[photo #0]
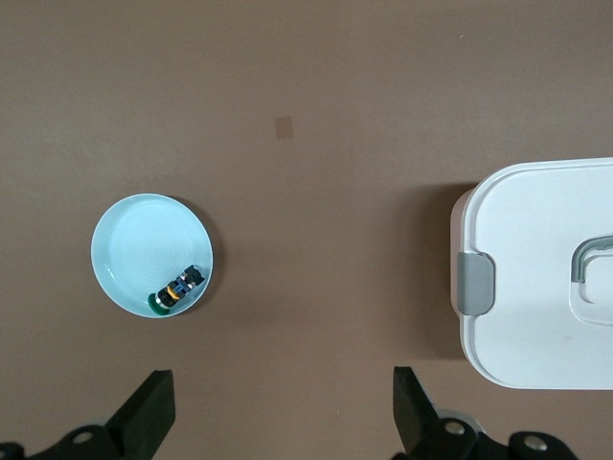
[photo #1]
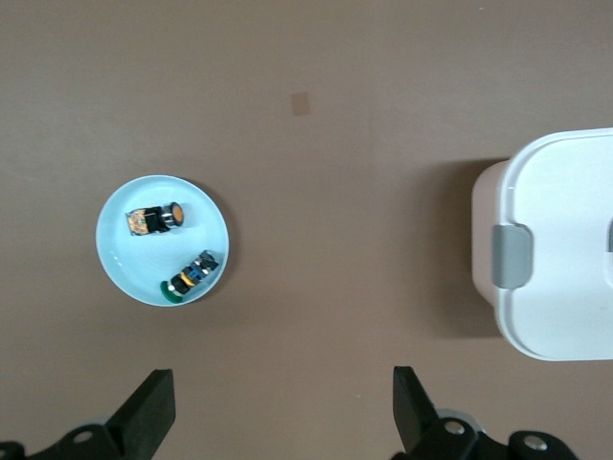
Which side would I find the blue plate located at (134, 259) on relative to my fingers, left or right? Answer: Left.
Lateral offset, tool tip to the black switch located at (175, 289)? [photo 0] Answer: 17.9 cm left.
